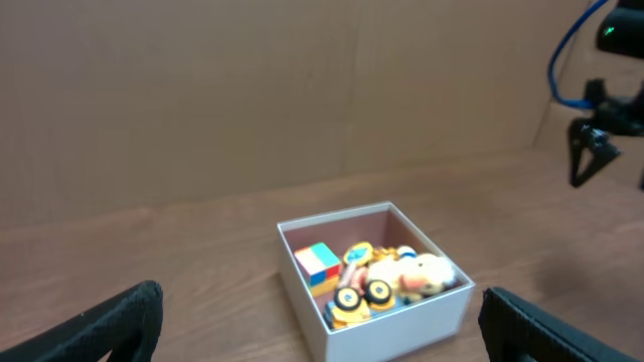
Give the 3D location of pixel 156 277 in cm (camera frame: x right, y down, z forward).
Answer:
(-25.2, 14.4, 49.2)

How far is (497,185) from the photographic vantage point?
2.611 ft

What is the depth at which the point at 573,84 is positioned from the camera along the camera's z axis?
923 mm

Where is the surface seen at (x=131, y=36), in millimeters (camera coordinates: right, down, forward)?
(-303, -231, 512)

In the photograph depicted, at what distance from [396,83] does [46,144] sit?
677 millimetres

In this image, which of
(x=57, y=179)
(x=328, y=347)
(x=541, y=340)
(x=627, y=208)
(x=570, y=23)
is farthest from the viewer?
(x=570, y=23)

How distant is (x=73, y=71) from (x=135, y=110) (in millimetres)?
98

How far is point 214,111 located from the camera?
615mm

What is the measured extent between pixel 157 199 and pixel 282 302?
0.36m

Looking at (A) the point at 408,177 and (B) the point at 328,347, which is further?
(A) the point at 408,177

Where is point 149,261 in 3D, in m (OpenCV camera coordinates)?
(-0.277, 0.127, 0.519)

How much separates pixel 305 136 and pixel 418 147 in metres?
0.32

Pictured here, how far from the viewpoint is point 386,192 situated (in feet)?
2.44

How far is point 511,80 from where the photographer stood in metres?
0.87

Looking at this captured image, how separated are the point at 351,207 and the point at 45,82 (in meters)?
0.56

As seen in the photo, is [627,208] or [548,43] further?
[548,43]

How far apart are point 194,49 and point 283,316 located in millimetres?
454

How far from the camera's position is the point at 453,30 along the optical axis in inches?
28.68

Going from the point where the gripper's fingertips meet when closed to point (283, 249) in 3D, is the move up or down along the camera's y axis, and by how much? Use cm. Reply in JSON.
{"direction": "down", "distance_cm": 6.0}

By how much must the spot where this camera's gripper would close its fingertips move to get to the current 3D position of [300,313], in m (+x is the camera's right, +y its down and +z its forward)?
(-0.028, 0.135, 0.326)

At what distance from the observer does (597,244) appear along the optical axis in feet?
1.99

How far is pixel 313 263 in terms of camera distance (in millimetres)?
461

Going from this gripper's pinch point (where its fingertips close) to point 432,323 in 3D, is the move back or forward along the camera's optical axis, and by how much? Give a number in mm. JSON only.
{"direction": "forward", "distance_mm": 284}

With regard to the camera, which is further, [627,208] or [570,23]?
[570,23]

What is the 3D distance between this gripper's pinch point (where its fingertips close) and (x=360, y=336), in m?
0.27

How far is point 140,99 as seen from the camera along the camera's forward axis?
0.56m

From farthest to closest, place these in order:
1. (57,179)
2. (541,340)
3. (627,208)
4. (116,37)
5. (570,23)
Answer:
(570,23)
(627,208)
(57,179)
(116,37)
(541,340)
